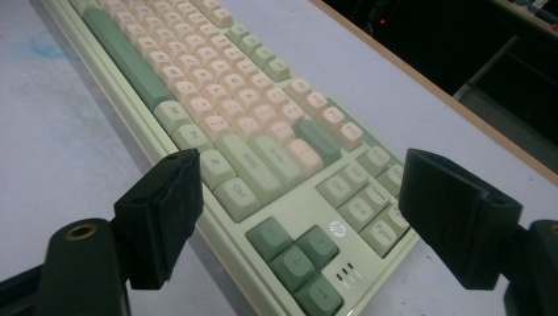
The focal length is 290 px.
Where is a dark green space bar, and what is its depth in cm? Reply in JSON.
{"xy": [150, 88], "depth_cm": 18.9}
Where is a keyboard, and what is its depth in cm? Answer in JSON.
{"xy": [307, 233], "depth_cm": 16.1}
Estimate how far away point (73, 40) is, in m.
0.219
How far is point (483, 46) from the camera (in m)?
1.366
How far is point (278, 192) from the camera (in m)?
0.168
